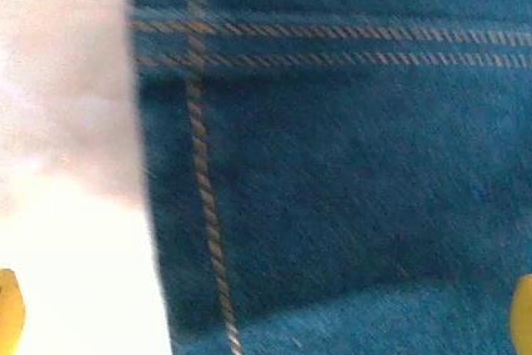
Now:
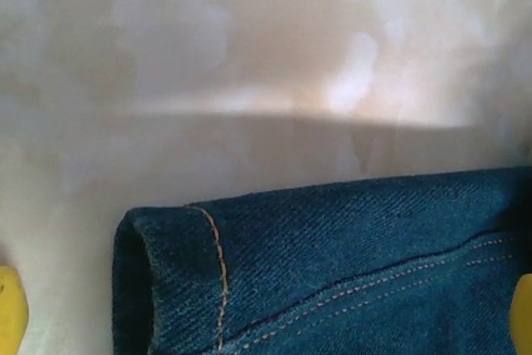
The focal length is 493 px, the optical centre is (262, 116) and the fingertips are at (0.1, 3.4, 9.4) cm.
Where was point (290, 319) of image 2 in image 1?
[293, 26]
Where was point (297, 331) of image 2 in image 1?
[308, 48]
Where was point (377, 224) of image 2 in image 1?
out of view
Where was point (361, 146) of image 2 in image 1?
out of view
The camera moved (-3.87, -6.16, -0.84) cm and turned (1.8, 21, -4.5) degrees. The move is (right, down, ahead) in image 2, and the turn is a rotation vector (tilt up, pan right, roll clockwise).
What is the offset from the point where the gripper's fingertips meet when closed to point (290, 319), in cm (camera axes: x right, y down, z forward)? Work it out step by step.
Match in image 1: (293, 26)
Lens distortion: small
Corrected for the turn = (293, 26) rotated by (-1.8, -21, 4.5) degrees = (115, 34)
Shift in y = 34 - 319 = -285 px
Pixels from centre = 34 - 116 = -82 px
Depth = (focal length * move down - pixels from centre * move ahead) / shift = (493 * (-6.16) - (-82) * (-0.84)) / (-285) = (-3036.88 - 68.88) / (-285) = -3105.76 / (-285) = 10.9 cm
Right of the camera = (x - centre x) * depth / focal length = (290 - 262) * 10.9 / 493 = 0.6 cm
Down from the camera = (y - centre y) * depth / focal length = (319 - 116) * 10.9 / 493 = 4.5 cm
Offset = (right, down, depth) - fingertips = (0.6, 4.5, 10.9) - (0.1, 3.4, 9.4) = (0.5, 1.1, 1.5) cm
Between the fingers? maybe
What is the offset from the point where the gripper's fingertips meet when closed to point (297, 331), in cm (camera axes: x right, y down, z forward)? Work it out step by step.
Match in image 1: (308, 48)
Lens distortion: small
Corrected for the turn = (308, 48) rotated by (-1.8, -21, 4.5) degrees = (129, 59)
Shift in y = 59 - 331 = -272 px
Pixels from centre = 59 - 116 = -57 px
Depth = (focal length * move down - pixels from centre * move ahead) / shift = (493 * (-6.16) - (-57) * (-0.84)) / (-272) = (-3036.88 - 47.88) / (-272) = -3084.76 / (-272) = 11.3 cm
Right of the camera = (x - centre x) * depth / focal length = (297 - 262) * 11.3 / 493 = 0.8 cm
Down from the camera = (y - centre y) * depth / focal length = (331 - 116) * 11.3 / 493 = 4.9 cm
Offset = (right, down, depth) - fingertips = (0.8, 4.9, 11.3) - (0.1, 3.4, 9.4) = (0.7, 1.5, 1.9) cm
Between the fingers? no
